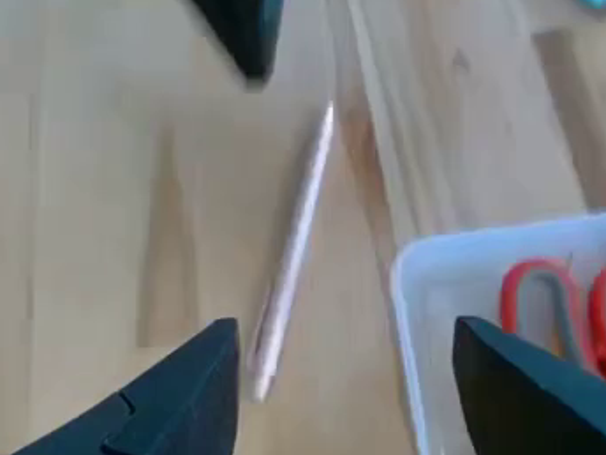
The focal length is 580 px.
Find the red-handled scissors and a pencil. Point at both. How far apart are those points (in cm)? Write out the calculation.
Red-handled scissors: at (594, 321), depth ≈ 22.6 cm
Pencil: at (291, 260), depth ≈ 27.3 cm
Difference in the image plane ≈ 12.3 cm
Depth difference = 27.3 − 22.6 = 4.7 cm
Distance = √(difference in the image plane² + depth difference²) = √(12.3² + 4.7²) = 13.2 cm
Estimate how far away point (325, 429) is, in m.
0.245
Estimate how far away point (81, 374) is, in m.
0.265
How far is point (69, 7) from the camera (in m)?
0.347
